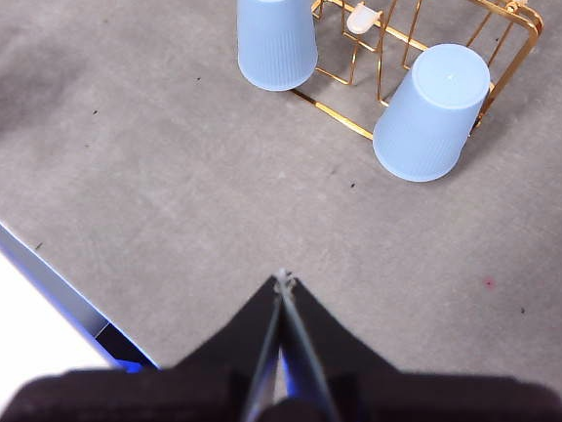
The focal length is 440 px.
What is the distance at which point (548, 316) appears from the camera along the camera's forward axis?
407 mm

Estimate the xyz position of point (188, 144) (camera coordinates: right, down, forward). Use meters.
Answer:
(-0.101, -0.073, 0.481)

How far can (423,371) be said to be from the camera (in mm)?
403

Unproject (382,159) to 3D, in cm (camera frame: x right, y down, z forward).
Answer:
(9.5, -4.8, 40.9)

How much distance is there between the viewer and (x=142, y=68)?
510 millimetres

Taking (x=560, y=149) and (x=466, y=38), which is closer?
(x=560, y=149)

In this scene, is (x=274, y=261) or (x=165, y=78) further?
(x=165, y=78)

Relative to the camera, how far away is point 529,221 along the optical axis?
432mm

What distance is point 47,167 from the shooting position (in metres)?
0.48

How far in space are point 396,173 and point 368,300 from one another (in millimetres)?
124

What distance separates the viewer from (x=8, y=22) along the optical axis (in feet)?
1.77

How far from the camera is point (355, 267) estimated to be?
1.419 feet

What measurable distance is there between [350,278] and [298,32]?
0.764ft

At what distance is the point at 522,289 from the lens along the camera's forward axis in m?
0.42

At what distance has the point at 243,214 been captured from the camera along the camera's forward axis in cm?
45.5

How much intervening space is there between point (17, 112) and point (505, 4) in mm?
500

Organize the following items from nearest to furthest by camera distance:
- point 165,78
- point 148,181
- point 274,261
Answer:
point 274,261
point 148,181
point 165,78

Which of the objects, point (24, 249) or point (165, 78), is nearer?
point (24, 249)

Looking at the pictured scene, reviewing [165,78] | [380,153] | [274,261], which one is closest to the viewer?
[380,153]

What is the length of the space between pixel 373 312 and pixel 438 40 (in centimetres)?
31.3

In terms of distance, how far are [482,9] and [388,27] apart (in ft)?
0.37

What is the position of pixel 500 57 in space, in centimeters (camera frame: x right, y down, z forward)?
(24.4, -17.1, 48.5)

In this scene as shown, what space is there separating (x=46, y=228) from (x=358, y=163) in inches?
13.10
